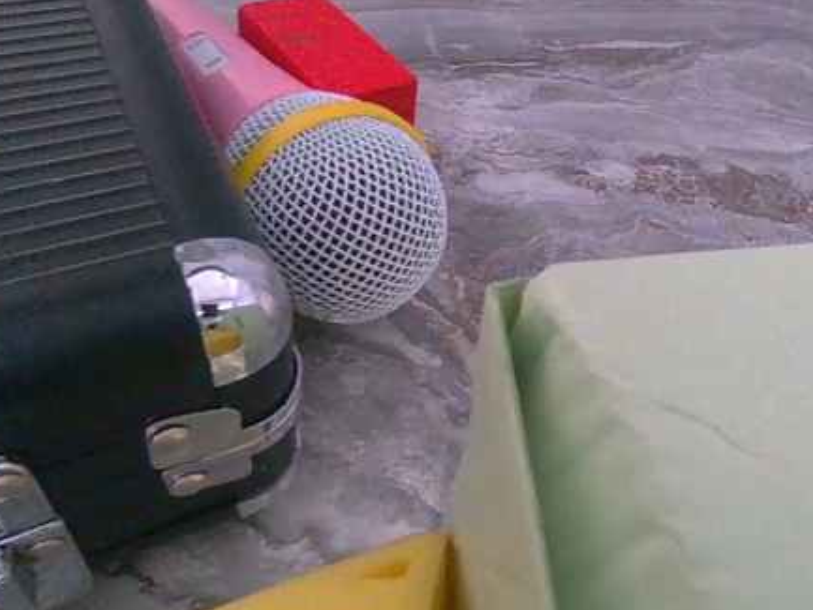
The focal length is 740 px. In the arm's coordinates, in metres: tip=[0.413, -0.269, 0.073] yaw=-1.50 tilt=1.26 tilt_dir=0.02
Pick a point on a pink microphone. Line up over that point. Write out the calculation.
Pink microphone: pixel (344, 201)
Going straight down, the gripper lands at: (503, 572)
Error right in the image: about -0.033 m
Error up in the image: about 0.078 m
Image right, in the arm's axes = (cos(yaw), sin(yaw)) = (cos(-1.50), sin(-1.50)) = (0.071, -0.997)
Image up, in the arm's axes = (-sin(yaw), cos(yaw)) = (0.997, 0.071)
Move = error right * image right + error up * image up = -0.033 * (0.071, -0.997) + 0.078 * (0.997, 0.071) = (0.075, 0.038) m
Goal = tip + move = (0.413, -0.269) + (0.075, 0.038) = (0.488, -0.231) m
Distance to move = sqrt(0.075^2 + 0.038^2) = 0.084 m
Already lined up (within 0.02 m)? 0.084 >= 0.02, so no
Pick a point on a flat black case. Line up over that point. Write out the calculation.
Flat black case: pixel (34, 183)
Going straight down, the gripper lands at: (503, 572)
Error right in the image: about -0.075 m
Error up in the image: about 0.046 m
Image right, in the arm's axes = (cos(yaw), sin(yaw)) = (cos(-1.50), sin(-1.50)) = (0.071, -0.997)
Image up, in the arm's axes = (-sin(yaw), cos(yaw)) = (0.997, 0.071)
Move = error right * image right + error up * image up = -0.075 * (0.071, -0.997) + 0.046 * (0.997, 0.071) = (0.041, 0.078) m
Goal = tip + move = (0.413, -0.269) + (0.041, 0.078) = (0.454, -0.191) m
Distance to move = sqrt(0.041^2 + 0.078^2) = 0.088 m
Already lined up (within 0.02 m)? 0.088 >= 0.02, so no
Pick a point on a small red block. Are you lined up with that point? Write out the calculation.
Small red block: pixel (325, 51)
Going straight down, the gripper lands at: (503, 572)
Error right in the image: about -0.051 m
Error up in the image: about 0.162 m
Image right, in the arm's axes = (cos(yaw), sin(yaw)) = (cos(-1.50), sin(-1.50)) = (0.071, -0.997)
Image up, in the arm's axes = (-sin(yaw), cos(yaw)) = (0.997, 0.071)
Move = error right * image right + error up * image up = -0.051 * (0.071, -0.997) + 0.162 * (0.997, 0.071) = (0.158, 0.062) m
Goal = tip + move = (0.413, -0.269) + (0.158, 0.062) = (0.571, -0.207) m
Distance to move = sqrt(0.158^2 + 0.062^2) = 0.170 m
Lined up (within 0.02 m)? 0.170 >= 0.02, so no
